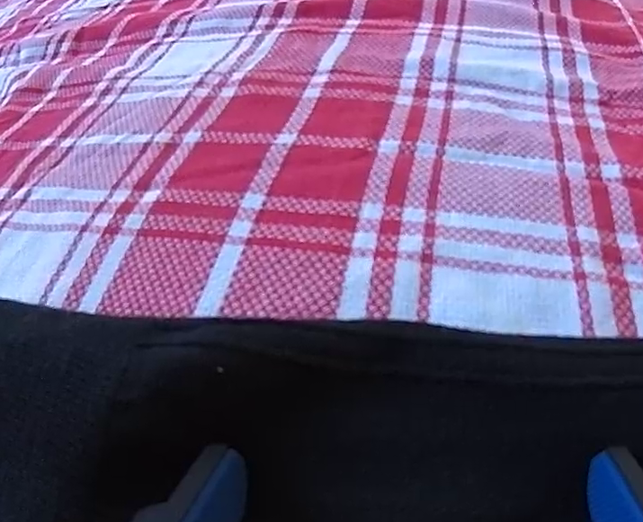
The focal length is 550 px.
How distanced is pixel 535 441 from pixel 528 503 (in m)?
0.013

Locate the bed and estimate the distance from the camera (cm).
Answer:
(431,102), 22.1 cm

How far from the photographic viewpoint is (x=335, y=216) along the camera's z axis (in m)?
0.175

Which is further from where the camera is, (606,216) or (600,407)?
(606,216)

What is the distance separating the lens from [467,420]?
0.103 metres

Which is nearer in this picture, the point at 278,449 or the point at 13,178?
the point at 278,449

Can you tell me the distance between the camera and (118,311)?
158 mm

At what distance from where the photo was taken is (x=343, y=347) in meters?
0.114

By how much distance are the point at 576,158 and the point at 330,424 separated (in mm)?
140

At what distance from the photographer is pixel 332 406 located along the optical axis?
0.359ft

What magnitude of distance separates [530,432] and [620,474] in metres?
0.021

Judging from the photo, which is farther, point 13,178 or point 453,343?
point 13,178

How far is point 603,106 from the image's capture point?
0.210m

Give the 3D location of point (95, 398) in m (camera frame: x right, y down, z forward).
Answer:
(-0.049, 0.028, 0.109)

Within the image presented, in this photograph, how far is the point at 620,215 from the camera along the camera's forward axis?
0.161m

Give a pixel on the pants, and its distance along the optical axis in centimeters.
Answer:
[431,417], 10.5 centimeters

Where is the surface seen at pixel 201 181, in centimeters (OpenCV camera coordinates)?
(-4.4, -2.9, 19.6)

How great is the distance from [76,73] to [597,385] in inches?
12.40

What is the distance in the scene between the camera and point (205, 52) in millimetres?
282
